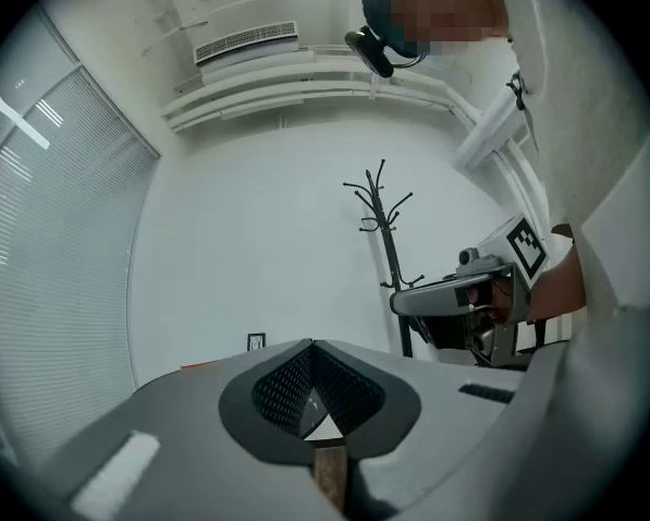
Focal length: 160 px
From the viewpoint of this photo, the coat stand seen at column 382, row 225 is 872 mm away.
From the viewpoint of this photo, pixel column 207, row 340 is 891 mm away.
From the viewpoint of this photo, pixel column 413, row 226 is 1104 mm away.
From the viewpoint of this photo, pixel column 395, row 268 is 823 mm away.
